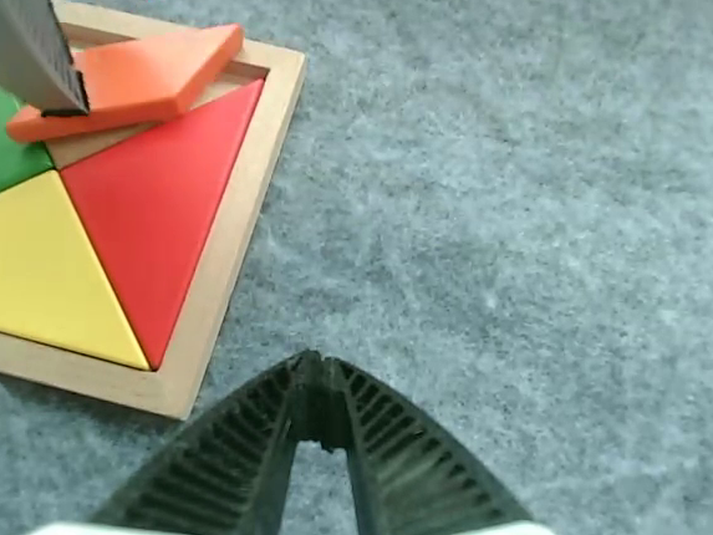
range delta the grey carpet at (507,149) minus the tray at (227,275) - 26 millimetres
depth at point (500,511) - 83 millimetres
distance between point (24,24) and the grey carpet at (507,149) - 136 millimetres
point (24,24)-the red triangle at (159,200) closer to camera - point (24,24)
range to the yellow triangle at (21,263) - 155 millimetres
